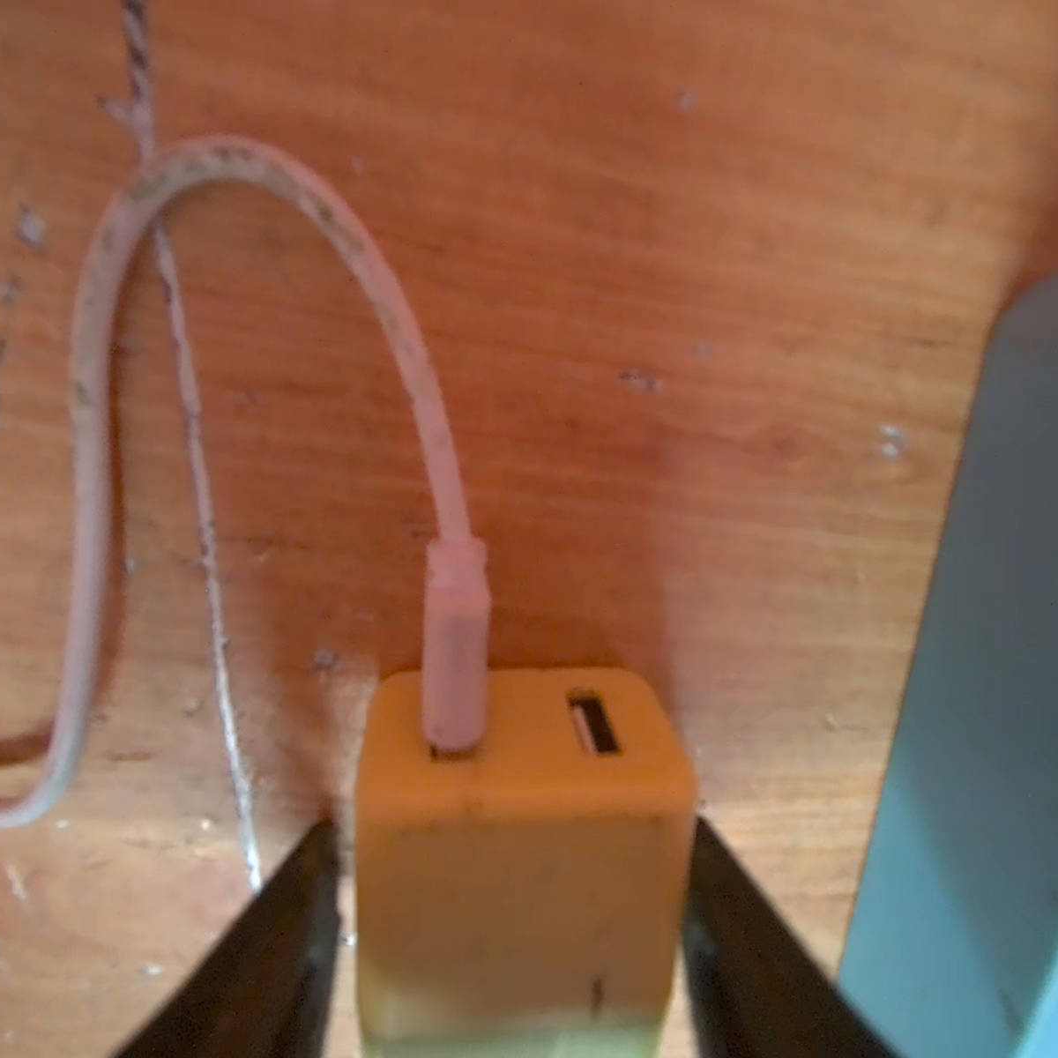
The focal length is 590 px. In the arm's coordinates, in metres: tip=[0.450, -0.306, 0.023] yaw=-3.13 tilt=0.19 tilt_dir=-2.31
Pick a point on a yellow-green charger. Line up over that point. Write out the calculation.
Yellow-green charger: pixel (519, 908)
Where the gripper would land: (496, 847)
Gap right in the image ≈ 0.000 m
Gap up in the image ≈ 0.015 m (as if seen from straight overhead; perspective puts the point's pixel below the landing spot)
Image right, in the arm's axes = (cos(yaw), sin(yaw)) = (cos(-3.13), sin(-3.13)) = (-1.000, -0.012)
Image up, in the arm's axes = (-sin(yaw), cos(yaw)) = (0.012, -1.000)
Move = gap right × image right + gap up × image up = 0.000 × (-1.000, -0.012) + 0.015 × (0.012, -1.000) = (0.000, -0.015) m
Goal = tip + move = (0.450, -0.306) + (0.000, -0.015) = (0.450, -0.321) m
Length of the move = √(0.000² + (-0.015)²) = 0.015 m
Lined up before moving (within 0.02 m)? 0.015 < 0.02, so yes
